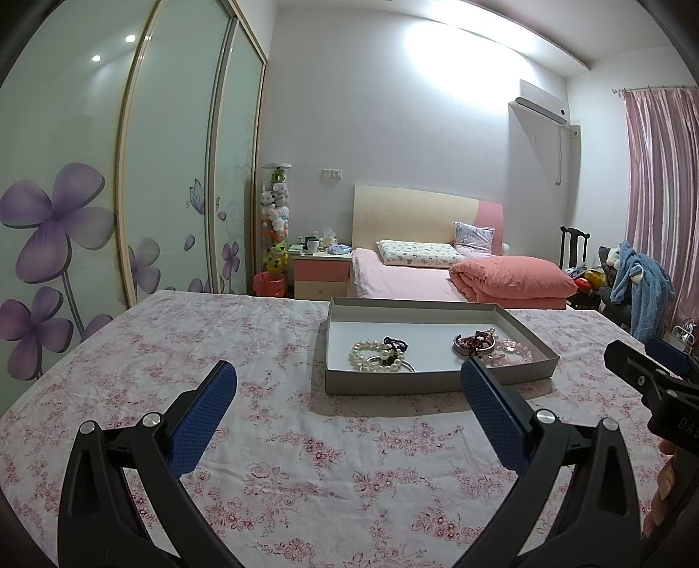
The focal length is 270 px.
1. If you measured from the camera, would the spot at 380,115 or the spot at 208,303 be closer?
The spot at 208,303.
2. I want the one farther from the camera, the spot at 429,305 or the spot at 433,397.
The spot at 429,305.
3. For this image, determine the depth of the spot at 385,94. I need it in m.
~1.99 m.
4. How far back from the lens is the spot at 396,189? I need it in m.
~2.21 m.
